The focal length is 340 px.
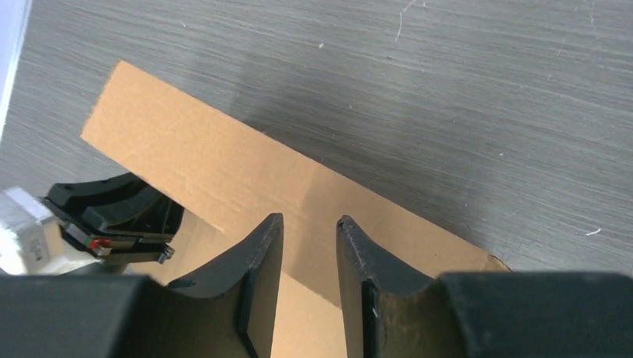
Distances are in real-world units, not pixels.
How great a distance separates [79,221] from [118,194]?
0.05 meters

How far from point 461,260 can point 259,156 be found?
0.398ft

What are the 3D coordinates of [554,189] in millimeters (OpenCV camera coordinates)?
(217, 10, 304)

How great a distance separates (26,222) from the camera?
198 mm

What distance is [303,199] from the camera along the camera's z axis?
186 millimetres

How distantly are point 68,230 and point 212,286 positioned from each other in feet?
0.77

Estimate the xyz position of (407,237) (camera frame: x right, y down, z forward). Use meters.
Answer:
(0.047, 0.030, 0.173)

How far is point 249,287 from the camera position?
75mm

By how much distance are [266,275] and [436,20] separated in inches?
12.94

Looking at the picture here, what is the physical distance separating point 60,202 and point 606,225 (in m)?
0.45

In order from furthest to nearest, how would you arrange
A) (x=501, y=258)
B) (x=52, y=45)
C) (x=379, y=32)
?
(x=52, y=45), (x=379, y=32), (x=501, y=258)

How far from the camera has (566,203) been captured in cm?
30.2

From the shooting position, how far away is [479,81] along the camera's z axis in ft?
1.05

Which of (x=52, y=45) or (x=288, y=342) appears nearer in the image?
(x=288, y=342)

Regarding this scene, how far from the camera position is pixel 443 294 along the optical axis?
3.5cm

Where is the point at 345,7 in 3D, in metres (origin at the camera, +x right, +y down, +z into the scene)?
(0.031, -0.183, 0.358)

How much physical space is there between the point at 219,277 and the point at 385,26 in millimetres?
337

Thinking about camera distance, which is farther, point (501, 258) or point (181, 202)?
point (501, 258)

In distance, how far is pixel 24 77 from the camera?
0.50 metres

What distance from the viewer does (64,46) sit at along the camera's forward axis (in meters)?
0.48

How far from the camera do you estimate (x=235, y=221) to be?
0.19m

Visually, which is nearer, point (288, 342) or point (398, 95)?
point (398, 95)

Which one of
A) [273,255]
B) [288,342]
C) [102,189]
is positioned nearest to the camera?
[273,255]
